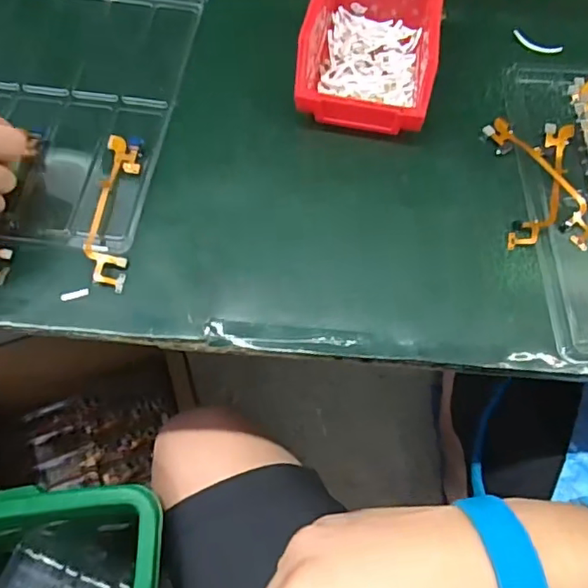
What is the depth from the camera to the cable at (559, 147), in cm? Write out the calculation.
Edges: (562, 126), (528, 246)
Physical size parallel to the image plane: about 10.1 cm
Apparent size = sqrt((562 - 528)^2 + (246 - 126)^2) = 125 px
Focal length: about 540 px
Distance from the camera = focal length * physical size / apparent size = 540 * 10.1 / 125 = 43.6 cm
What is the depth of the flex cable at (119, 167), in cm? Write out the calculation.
Edges: (120, 135), (100, 285)
Physical size parallel to the image plane: about 11.2 cm
Apparent size = sqrt((120 - 100)^2 + (285 - 135)^2) = 151 px
Distance from the camera = focal length * physical size / apparent size = 540 * 11.2 / 151 = 40.1 cm
